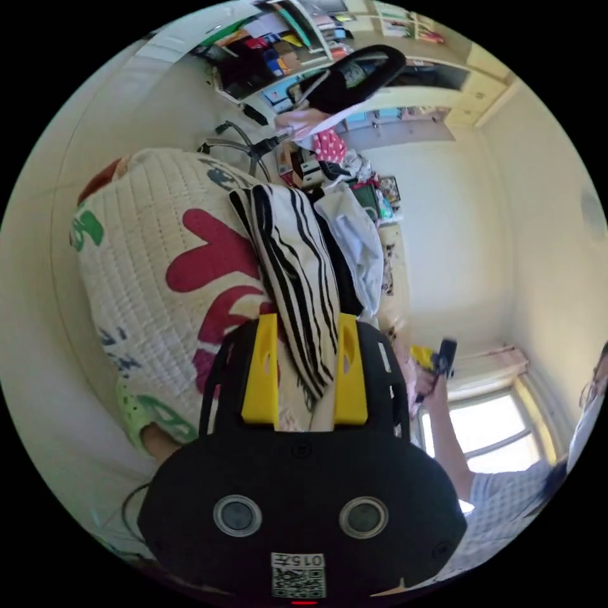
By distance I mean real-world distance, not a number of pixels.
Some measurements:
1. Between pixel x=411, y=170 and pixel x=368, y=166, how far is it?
0.65 m
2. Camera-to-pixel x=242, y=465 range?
0.04 m
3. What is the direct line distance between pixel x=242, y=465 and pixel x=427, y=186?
2.43 m
